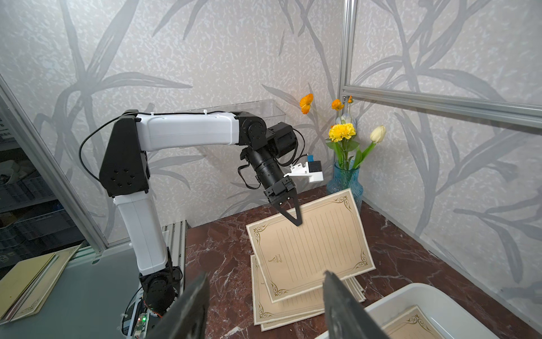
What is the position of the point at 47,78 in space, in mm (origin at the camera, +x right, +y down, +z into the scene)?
(-570, -225, 499)

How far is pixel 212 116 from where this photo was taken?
35.8 centimetres

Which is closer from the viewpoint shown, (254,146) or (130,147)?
(130,147)

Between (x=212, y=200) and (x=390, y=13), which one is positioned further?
(x=212, y=200)

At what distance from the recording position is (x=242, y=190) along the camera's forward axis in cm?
82.7

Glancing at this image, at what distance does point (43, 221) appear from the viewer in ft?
5.127

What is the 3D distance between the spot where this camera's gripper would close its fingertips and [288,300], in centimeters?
47.4

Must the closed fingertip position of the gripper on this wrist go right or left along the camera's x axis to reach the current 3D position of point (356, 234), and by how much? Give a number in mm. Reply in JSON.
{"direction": "right", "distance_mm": 210}

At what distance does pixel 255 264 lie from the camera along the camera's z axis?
58.1 centimetres

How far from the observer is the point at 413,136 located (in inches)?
22.44

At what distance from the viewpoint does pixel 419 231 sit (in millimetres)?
624

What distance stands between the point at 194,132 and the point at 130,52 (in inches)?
15.44

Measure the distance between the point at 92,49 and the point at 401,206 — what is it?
3.402 ft

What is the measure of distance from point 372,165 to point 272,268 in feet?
1.804

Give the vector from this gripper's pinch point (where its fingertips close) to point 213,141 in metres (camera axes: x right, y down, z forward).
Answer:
(-0.100, -0.104, 0.277)

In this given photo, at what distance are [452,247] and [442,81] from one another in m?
0.426

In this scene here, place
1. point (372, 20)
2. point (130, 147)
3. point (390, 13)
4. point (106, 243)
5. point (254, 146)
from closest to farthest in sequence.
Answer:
1. point (130, 147)
2. point (254, 146)
3. point (390, 13)
4. point (372, 20)
5. point (106, 243)

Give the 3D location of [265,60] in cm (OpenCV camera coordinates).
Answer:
(0.3, -34.9, 64.8)

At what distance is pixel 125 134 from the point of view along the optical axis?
0.934 ft

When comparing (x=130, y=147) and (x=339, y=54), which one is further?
(x=339, y=54)

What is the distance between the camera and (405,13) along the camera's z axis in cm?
51.1

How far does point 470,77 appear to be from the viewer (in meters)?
0.426

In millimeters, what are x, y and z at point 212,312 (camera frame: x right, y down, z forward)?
(-133, 336, 485)

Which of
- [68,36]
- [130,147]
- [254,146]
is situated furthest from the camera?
[68,36]

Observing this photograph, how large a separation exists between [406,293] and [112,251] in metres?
0.906

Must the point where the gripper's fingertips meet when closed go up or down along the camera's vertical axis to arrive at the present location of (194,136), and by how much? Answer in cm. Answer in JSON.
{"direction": "up", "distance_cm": 10.9}

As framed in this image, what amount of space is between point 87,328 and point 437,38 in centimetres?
110.3
